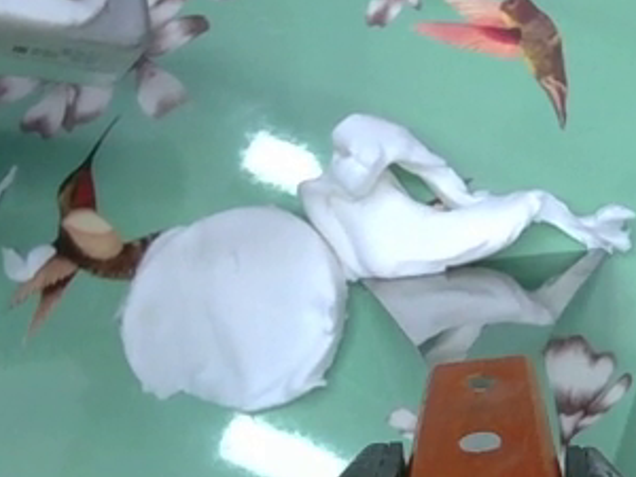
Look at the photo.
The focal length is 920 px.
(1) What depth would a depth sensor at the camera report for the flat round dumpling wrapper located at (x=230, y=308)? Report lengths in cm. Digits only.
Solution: 31.7
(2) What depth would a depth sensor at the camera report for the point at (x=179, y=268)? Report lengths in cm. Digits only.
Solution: 32.8
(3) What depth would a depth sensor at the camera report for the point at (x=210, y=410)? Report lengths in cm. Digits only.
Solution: 30.8
